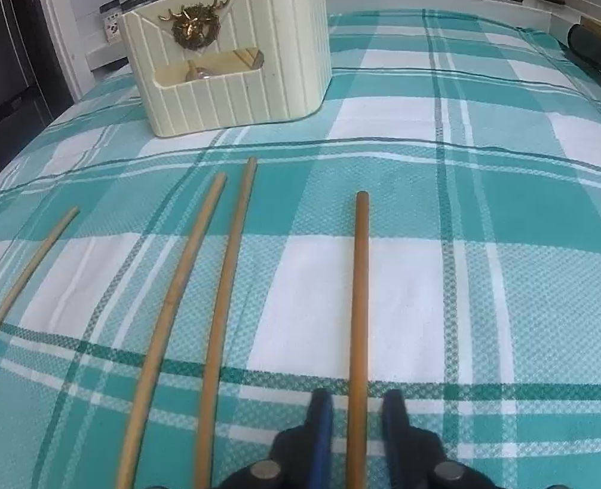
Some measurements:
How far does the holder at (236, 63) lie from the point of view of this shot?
0.248 meters.
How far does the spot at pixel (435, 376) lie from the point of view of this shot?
0.119 meters.
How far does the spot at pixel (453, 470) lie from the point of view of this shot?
0.066 meters.
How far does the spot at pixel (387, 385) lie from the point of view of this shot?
0.120 meters.
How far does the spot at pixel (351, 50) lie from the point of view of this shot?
0.413 meters.
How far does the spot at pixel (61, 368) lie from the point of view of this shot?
0.148 meters.
